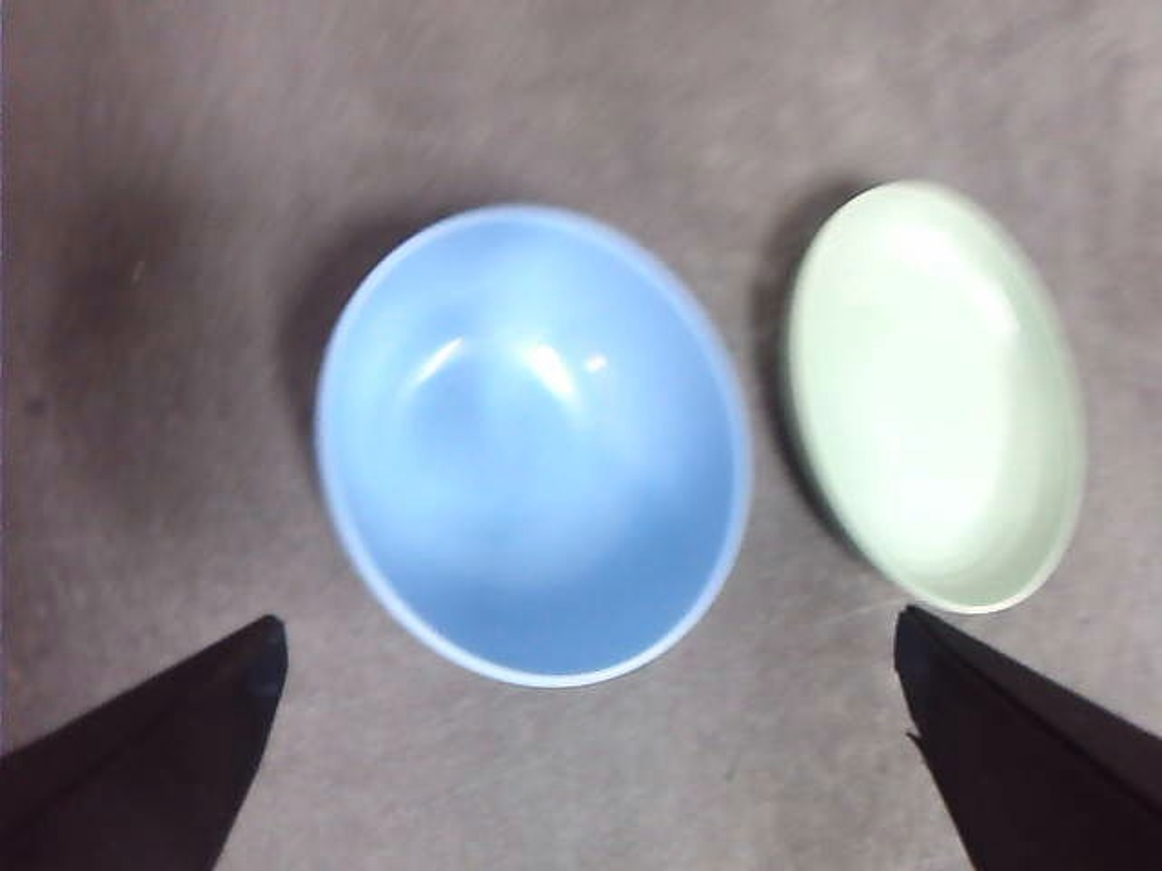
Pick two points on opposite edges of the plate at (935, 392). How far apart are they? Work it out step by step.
Physical span ≈ 19.7 cm
Edges: (862, 192), (1001, 609)
Span in the image = √((1001 - 862)² + (609 - 192)²) = 440 px
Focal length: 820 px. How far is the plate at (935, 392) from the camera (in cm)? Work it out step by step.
Distance from the camera = focal length × physical span / span in the image = 820 × 19.7 / 440 = 36.7 cm
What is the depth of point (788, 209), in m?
0.382
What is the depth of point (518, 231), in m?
0.245
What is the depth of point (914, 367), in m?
0.402
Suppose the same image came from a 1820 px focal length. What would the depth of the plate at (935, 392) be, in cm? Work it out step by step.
Distance from the camera = focal length × physical span / span in the image = 1820 × 19.7 / 440 = 81.5 cm
